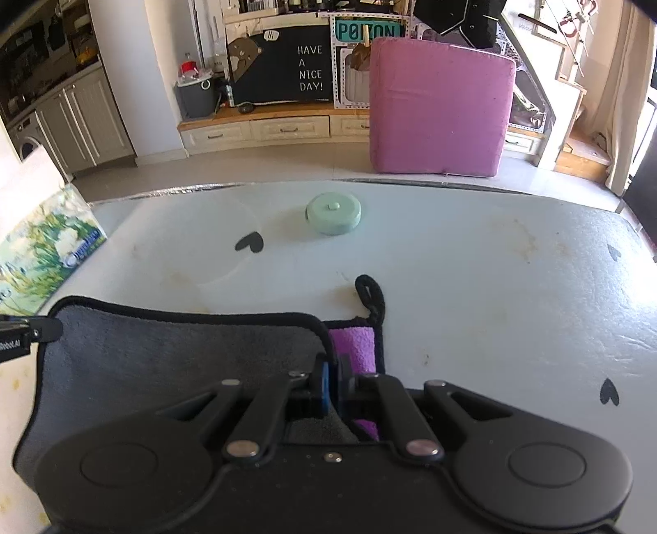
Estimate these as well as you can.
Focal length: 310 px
[request] Locate the table and estimate the distance from the camera (cm).
[reply] (472, 279), 23.7 cm
